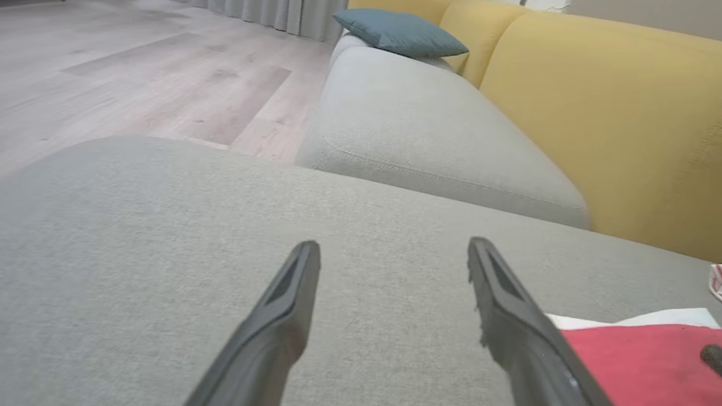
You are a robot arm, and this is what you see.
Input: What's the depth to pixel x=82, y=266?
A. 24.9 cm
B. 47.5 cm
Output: A
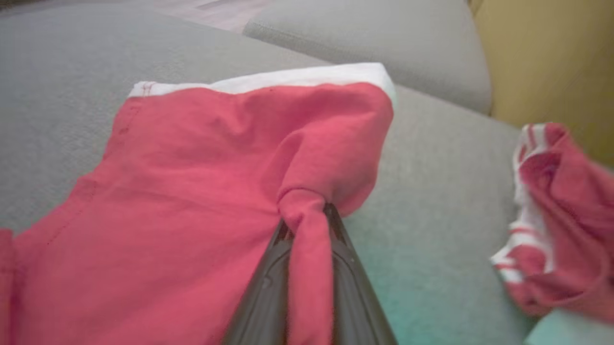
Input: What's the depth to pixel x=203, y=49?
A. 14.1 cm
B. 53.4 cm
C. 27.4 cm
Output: C
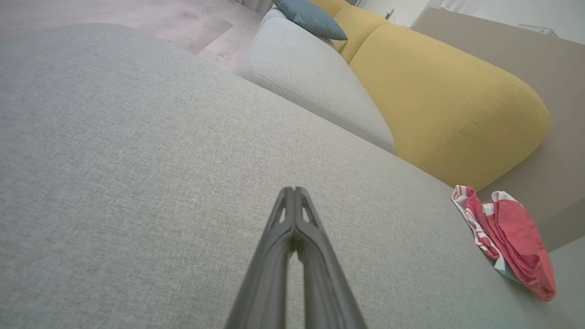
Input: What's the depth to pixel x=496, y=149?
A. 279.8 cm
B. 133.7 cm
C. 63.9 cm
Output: C
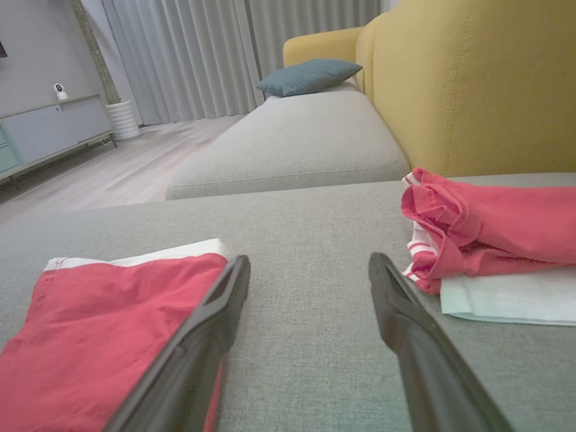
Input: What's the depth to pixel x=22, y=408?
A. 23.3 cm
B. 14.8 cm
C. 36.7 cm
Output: B
